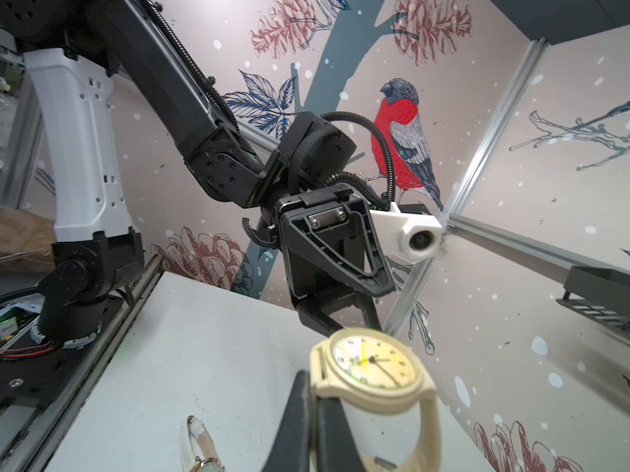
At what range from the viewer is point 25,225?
451 millimetres

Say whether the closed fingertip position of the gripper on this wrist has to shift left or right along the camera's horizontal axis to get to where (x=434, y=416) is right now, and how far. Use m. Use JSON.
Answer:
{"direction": "right", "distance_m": 0.039}

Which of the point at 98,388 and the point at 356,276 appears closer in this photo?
the point at 356,276

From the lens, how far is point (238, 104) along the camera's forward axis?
0.621 metres

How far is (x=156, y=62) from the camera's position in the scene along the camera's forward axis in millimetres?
266

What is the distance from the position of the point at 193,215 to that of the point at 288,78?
0.389m

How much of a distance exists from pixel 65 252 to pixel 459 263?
86.2cm

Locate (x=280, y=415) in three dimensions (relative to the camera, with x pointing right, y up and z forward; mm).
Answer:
(-53, -259, 412)

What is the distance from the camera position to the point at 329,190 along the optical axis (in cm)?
22.2

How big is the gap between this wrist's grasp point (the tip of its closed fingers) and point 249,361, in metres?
0.440

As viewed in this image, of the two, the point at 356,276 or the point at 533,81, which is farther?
the point at 533,81

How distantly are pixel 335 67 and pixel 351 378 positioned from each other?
720 millimetres

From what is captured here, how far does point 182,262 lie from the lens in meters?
0.689

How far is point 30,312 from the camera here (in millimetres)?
358

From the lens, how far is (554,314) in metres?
0.561

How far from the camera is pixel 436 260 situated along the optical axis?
2.820 ft

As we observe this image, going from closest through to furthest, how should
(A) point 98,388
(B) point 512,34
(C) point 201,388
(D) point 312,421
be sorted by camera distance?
(D) point 312,421 → (A) point 98,388 → (C) point 201,388 → (B) point 512,34

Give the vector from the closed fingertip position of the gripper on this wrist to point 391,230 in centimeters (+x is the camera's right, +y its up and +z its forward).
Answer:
(7.2, 5.4, 15.2)

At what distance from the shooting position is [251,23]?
58.3 cm

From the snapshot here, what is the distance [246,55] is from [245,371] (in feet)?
2.028

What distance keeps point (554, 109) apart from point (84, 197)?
101.3cm

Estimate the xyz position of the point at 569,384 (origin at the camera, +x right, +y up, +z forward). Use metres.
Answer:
(0.484, -0.263, 0.506)

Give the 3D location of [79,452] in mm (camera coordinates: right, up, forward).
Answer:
(-234, -200, 263)

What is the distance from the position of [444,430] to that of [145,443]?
0.565 meters

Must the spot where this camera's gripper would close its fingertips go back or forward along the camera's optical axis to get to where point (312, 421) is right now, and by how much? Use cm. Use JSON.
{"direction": "back", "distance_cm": 2.2}

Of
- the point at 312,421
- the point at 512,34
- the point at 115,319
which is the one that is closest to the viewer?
the point at 312,421
